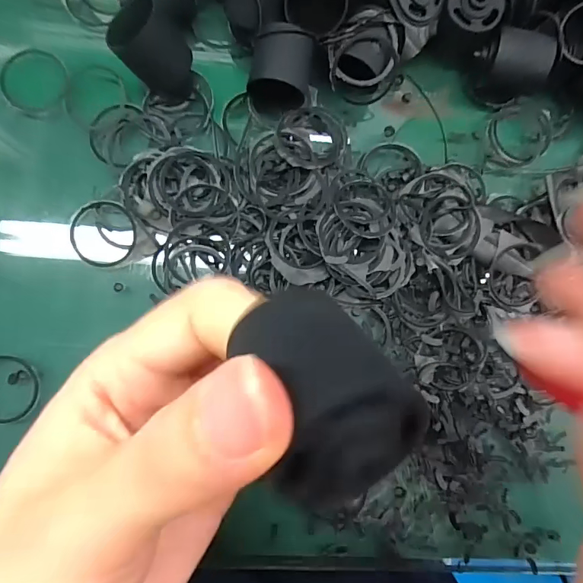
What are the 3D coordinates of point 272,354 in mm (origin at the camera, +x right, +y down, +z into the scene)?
(-10, 34, 230)

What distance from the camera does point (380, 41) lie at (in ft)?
0.700

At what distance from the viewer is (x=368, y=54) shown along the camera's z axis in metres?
0.213

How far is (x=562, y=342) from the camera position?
0.261 ft

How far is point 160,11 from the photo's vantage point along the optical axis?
0.198 meters

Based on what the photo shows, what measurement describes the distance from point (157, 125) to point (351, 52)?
0.348ft

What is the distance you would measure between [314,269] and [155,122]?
115mm

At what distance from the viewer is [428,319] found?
23.0 cm

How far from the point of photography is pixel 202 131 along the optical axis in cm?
23.3

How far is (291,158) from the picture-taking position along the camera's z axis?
22.3cm

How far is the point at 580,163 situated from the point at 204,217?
0.218 m

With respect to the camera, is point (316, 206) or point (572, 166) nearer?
point (316, 206)

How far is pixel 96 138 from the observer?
0.225 metres

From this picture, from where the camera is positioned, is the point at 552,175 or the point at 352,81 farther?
the point at 552,175

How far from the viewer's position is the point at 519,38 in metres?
0.217

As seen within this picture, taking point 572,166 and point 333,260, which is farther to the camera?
point 572,166

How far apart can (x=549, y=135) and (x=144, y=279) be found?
9.60 inches

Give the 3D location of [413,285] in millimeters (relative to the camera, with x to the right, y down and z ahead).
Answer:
(66, -3, 229)

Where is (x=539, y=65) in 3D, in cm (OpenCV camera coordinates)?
(12.8, -11.6, 22.0)

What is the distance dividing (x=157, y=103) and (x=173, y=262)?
8.7 cm

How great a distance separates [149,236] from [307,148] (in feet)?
0.312
